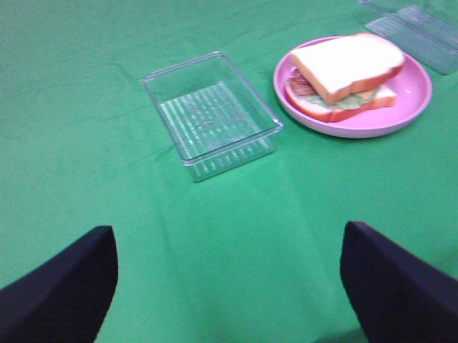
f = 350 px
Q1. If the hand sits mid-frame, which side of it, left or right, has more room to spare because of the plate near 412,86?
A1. Left.

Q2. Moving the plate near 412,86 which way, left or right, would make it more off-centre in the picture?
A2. Right.

